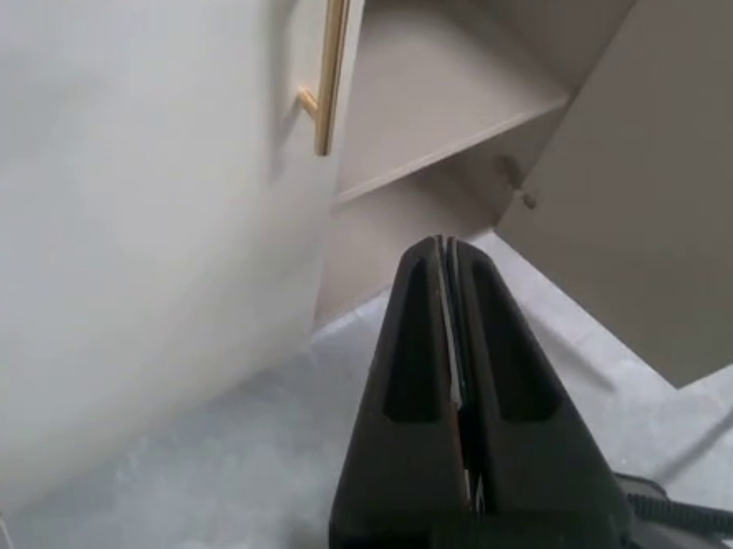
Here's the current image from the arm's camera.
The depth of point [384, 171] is 55.4cm.
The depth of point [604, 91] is 63.7cm.
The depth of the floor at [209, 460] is 73.3cm.
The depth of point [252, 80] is 31.7cm.
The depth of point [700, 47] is 53.4cm.
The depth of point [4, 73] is 23.2cm.
